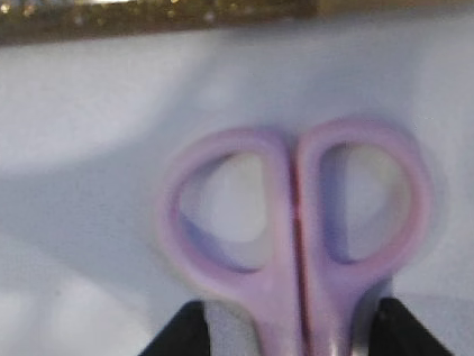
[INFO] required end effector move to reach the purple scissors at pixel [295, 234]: Right: 0.1 in / up: 0.8 in / back: 0.1 in.
